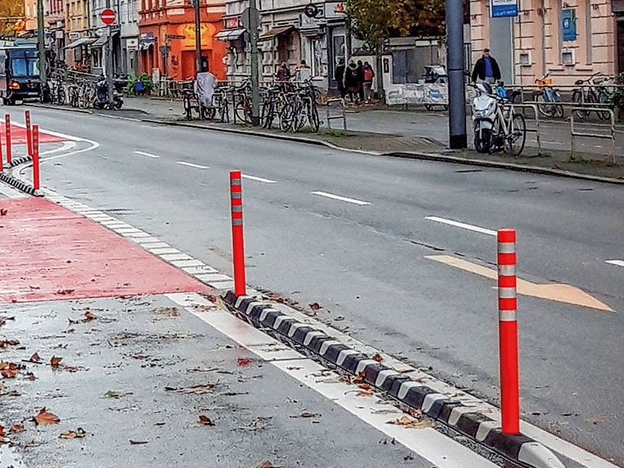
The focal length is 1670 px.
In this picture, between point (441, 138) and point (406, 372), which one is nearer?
point (406, 372)

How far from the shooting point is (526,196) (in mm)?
21106

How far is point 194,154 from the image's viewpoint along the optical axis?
110 ft

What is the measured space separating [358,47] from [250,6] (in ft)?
84.2

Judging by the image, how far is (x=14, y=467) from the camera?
7.54 meters

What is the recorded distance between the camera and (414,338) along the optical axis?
35.7 feet

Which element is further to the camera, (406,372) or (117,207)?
(117,207)

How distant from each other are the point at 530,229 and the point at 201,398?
28.6 ft

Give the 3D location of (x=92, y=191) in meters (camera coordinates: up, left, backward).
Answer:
(0.64, 3.32, -25.18)

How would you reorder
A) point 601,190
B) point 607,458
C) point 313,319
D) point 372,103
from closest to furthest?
point 607,458 → point 313,319 → point 601,190 → point 372,103

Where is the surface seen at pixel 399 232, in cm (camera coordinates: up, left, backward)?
(1, -91, -1736)

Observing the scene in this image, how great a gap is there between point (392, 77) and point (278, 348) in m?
52.8

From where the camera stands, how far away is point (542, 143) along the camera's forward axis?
3221 cm

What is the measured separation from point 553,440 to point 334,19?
210 feet

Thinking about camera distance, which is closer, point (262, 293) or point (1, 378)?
point (1, 378)

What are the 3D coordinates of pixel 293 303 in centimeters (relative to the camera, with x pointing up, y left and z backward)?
(-52, 14, -1260)

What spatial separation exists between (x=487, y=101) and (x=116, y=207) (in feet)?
29.6

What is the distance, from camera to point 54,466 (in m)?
7.56

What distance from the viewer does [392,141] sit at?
3432 cm

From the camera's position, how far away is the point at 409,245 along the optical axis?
16.2 meters

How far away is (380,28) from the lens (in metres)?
62.7

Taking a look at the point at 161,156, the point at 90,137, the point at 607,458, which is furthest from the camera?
the point at 90,137

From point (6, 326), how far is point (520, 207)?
29.7 feet
